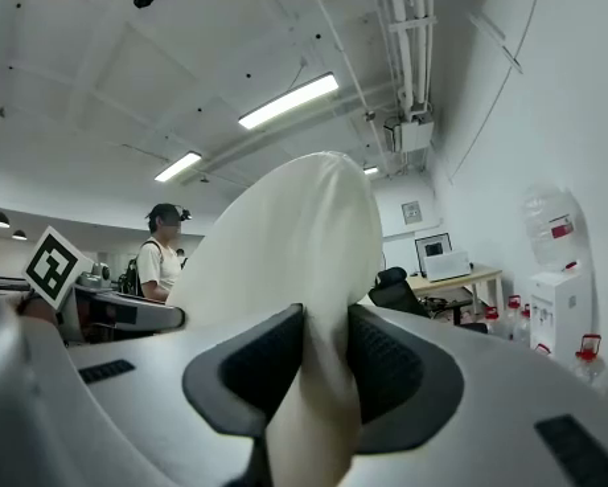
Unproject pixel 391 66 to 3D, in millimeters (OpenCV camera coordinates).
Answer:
(1057, -2157, 1727)

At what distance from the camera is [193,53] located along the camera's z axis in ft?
5.621

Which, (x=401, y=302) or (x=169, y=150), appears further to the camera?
(x=169, y=150)

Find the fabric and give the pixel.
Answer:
[323,367]

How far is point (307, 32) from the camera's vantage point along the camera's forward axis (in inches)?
62.61

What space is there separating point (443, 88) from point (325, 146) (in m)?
2.653

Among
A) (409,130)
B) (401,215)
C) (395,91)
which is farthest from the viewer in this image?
(401,215)

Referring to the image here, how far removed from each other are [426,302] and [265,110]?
386.3cm

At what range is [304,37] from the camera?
5.465ft

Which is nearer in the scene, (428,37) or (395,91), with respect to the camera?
(428,37)

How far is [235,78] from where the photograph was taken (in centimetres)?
222.2

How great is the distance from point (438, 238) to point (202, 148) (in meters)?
4.657

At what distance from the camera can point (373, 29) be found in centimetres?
150.6

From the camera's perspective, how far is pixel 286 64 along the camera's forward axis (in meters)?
2.060

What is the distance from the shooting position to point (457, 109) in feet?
5.599

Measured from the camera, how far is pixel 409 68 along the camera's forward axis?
1.293 m

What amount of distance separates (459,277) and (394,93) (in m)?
2.713

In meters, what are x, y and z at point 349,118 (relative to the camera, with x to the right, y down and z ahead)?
(0.811, -2.279, 3.136)
